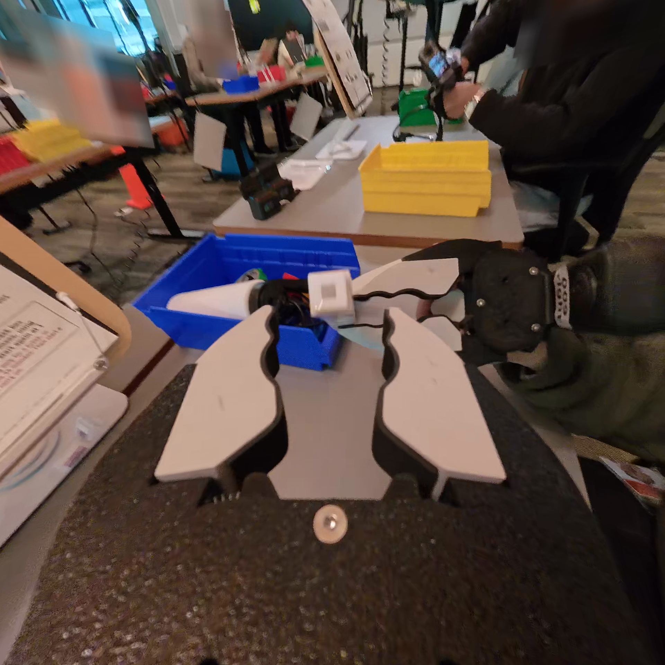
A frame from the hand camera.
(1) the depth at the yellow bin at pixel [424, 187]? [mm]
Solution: Roughly 628 mm.
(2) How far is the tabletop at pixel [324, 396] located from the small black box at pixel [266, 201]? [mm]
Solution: It's about 568 mm.
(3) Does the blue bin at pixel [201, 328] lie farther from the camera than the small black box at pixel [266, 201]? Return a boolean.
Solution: false
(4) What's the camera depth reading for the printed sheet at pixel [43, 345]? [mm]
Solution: It's roughly 300 mm from the lens.
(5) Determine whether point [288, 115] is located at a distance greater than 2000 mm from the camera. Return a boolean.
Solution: true
